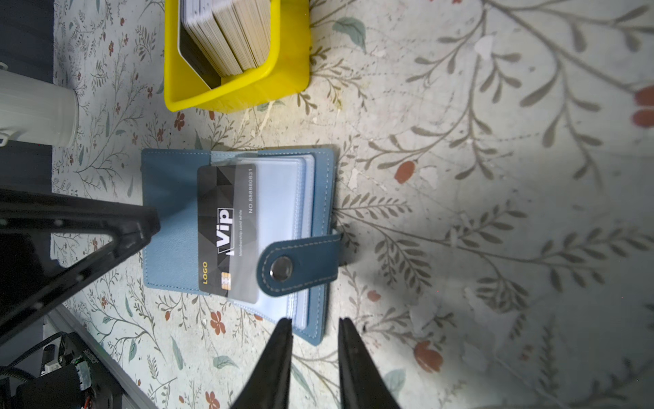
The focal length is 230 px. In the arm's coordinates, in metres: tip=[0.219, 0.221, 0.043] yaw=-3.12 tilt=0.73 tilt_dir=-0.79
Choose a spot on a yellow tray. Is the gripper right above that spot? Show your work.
Yellow tray: at (280, 78)
Where the gripper would land: (352, 303)
Error right in the picture: about -0.026 m
Error up in the picture: about 0.109 m
Picture right, in the arm's axes = (cos(yaw), sin(yaw)) = (cos(-3.12), sin(-3.12)) = (-1.000, -0.022)
Picture up, in the arm's axes = (-sin(yaw), cos(yaw)) = (0.022, -1.000)
Move = error right * picture right + error up * picture up = -0.026 * (-1.000, -0.022) + 0.109 * (0.022, -1.000) = (0.028, -0.108) m
Target = tip + move = (0.219, 0.221) + (0.028, -0.108) = (0.247, 0.113) m
Distance to move = sqrt(0.028^2 + (-0.108)^2) = 0.112 m
Lined up (within 0.02 m)? 0.112 >= 0.02, so no
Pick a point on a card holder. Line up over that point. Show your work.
Card holder: at (169, 168)
Where the gripper would land: (352, 303)
Error right in the picture: about -0.116 m
Error up in the picture: about 0.073 m
Picture right, in the arm's axes = (cos(yaw), sin(yaw)) = (cos(-3.12), sin(-3.12)) = (-1.000, -0.022)
Picture up, in the arm's axes = (-sin(yaw), cos(yaw)) = (0.022, -1.000)
Move = error right * picture right + error up * picture up = -0.116 * (-1.000, -0.022) + 0.073 * (0.022, -1.000) = (0.118, -0.070) m
Target = tip + move = (0.219, 0.221) + (0.118, -0.070) = (0.337, 0.151) m
Distance to move = sqrt(0.118^2 + (-0.070)^2) = 0.137 m
Lined up before the move (within 0.02 m)? 0.137 >= 0.02, so no
